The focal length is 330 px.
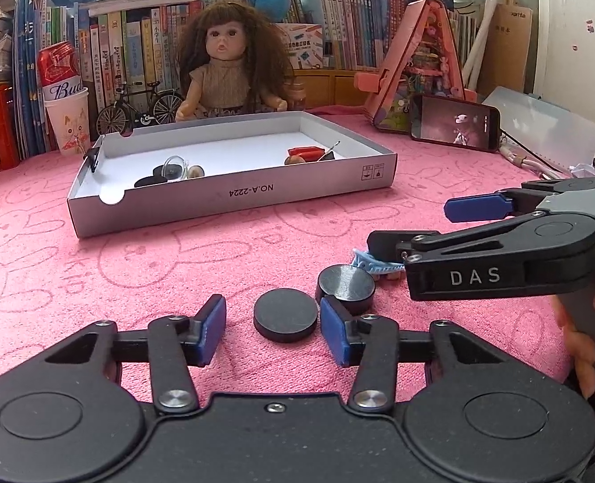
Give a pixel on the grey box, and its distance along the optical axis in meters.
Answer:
(232, 200), 0.264 meters

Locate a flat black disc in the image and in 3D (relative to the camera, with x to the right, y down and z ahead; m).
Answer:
(286, 314), at (-0.005, 0.038, 0.168)

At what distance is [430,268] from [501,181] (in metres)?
0.344

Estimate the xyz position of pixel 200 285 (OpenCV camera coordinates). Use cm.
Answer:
(-5.8, 2.7, 19.4)

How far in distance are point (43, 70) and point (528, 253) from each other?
1.877ft

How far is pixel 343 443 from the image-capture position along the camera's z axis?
0.165ft

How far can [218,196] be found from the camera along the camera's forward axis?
25.7cm

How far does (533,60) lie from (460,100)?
398mm

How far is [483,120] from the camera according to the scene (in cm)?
47.7

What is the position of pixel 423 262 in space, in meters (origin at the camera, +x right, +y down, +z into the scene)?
(0.049, 0.009, 0.123)

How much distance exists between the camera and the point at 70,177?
34.3cm

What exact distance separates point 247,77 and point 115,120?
24.2 cm

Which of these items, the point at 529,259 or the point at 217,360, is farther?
the point at 217,360

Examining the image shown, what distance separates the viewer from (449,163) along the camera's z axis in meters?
0.417

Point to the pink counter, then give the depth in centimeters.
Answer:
(54, 262), 19.9 centimeters

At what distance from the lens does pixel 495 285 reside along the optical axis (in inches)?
4.21

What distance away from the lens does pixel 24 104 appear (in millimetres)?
384

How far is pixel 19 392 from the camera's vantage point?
0.154ft

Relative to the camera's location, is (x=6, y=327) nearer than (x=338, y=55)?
Yes

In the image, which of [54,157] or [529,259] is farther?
[54,157]
